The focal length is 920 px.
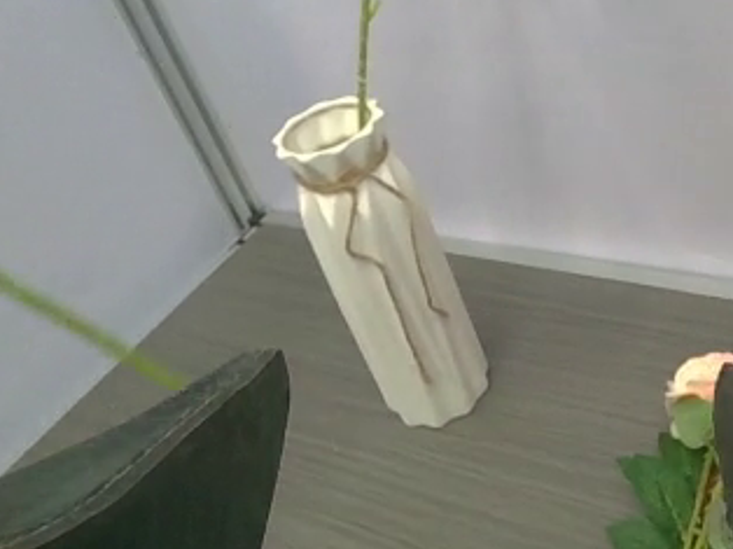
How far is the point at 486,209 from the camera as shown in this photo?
82.6cm

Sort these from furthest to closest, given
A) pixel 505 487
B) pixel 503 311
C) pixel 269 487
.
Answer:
pixel 503 311 → pixel 505 487 → pixel 269 487

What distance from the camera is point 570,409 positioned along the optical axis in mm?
639

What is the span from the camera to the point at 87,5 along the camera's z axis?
34.69 inches

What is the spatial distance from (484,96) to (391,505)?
33.1 cm

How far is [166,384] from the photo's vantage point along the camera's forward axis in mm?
832

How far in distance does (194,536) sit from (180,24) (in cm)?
86.2

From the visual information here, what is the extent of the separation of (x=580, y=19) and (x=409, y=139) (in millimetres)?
229

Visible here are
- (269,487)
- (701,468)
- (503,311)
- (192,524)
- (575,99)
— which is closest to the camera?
(192,524)

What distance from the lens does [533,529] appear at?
57.5 cm

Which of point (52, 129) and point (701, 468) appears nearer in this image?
point (701, 468)

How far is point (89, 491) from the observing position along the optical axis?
0.095 meters

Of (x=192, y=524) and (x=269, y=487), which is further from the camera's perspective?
(x=269, y=487)

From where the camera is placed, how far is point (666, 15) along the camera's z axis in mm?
591

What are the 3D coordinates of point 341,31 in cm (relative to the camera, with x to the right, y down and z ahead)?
(-1.8, -20.6, 79.1)

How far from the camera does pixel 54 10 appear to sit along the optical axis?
85.9 centimetres

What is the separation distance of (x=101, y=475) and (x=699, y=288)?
0.656m

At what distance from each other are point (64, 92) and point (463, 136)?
14.53 inches

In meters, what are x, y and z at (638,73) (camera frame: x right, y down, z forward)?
(0.195, -0.144, 0.634)

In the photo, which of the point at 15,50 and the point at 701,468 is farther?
the point at 15,50

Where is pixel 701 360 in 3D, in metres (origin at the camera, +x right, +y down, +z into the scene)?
(0.216, 0.056, 0.566)

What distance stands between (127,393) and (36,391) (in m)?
0.113

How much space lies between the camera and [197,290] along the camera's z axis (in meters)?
0.931
